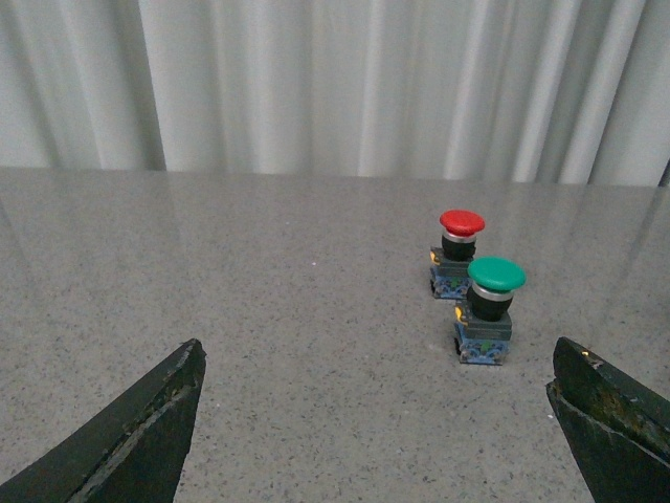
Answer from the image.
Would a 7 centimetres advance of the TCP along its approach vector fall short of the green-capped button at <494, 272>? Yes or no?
yes
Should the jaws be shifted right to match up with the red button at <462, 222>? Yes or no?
yes
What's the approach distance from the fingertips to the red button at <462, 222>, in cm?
Approx. 24.0 centimetres.
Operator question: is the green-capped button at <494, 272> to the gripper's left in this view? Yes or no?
no
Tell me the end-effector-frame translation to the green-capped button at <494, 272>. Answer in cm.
Right: 9.5 centimetres, down: 7.4 centimetres, forward: 15.2 centimetres.
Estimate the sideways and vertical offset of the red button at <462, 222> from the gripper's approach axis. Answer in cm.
Right: 9.8 centimetres, down: 8.0 centimetres.
